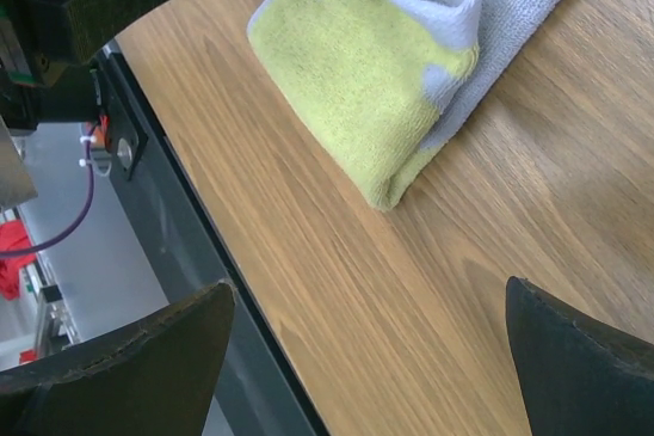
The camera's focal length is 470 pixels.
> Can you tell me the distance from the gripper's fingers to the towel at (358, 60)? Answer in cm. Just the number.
12.1
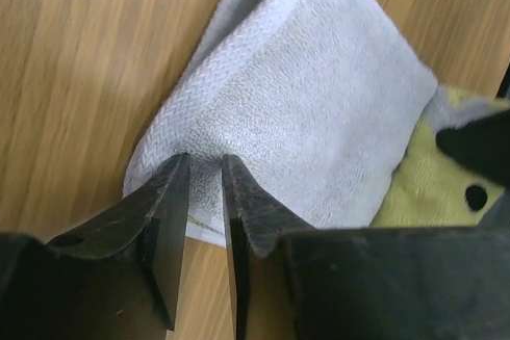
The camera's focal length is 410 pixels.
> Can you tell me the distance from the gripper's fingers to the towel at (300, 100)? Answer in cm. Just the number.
5.3
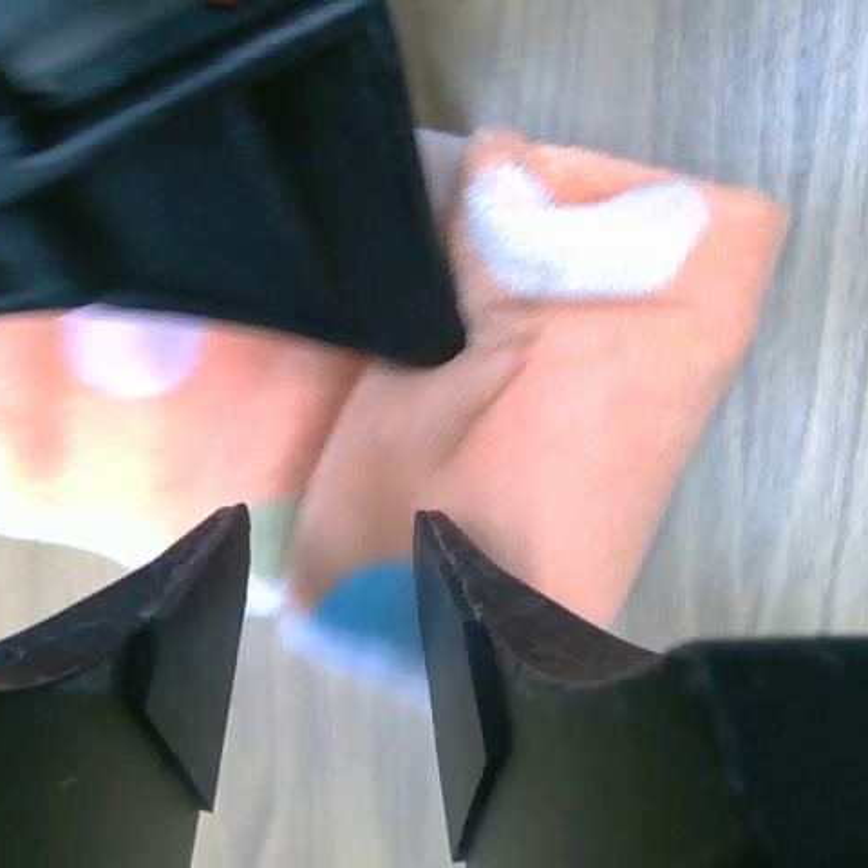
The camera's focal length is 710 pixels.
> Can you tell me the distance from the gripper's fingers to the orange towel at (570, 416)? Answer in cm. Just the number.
5.4
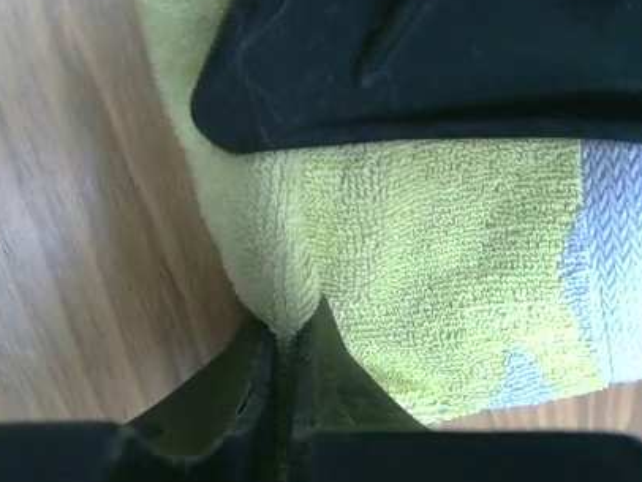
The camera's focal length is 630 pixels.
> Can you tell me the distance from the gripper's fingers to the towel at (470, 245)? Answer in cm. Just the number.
4.5
